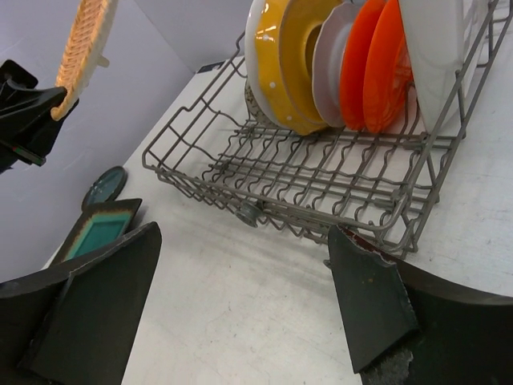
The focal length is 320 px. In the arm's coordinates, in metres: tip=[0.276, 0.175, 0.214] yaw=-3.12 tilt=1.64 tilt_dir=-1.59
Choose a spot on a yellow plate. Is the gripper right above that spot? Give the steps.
Yellow plate: pixel (303, 18)
Going straight down, the gripper lands at: (366, 351)
Error right in the image ≈ 0.051 m, after correcting for the viewing angle (in raw pixels, the point is left of the landing spot)
Error up in the image ≈ 0.311 m
Image right, in the arm's axes = (cos(yaw), sin(yaw)) = (cos(-3.12), sin(-3.12)) = (-1.000, -0.022)
Image up, in the arm's axes = (-sin(yaw), cos(yaw)) = (0.022, -1.000)
Move = error right · image right + error up · image up = 0.051 · (-1.000, -0.022) + 0.311 · (0.022, -1.000) = (-0.044, -0.312) m
Goal = tip + move = (0.276, 0.175) + (-0.044, -0.312) = (0.232, -0.137) m
Length of the move = √((-0.044)² + (-0.312)²) = 0.315 m
Lined up (within 0.02 m)? 0.315 ≥ 0.02, so no
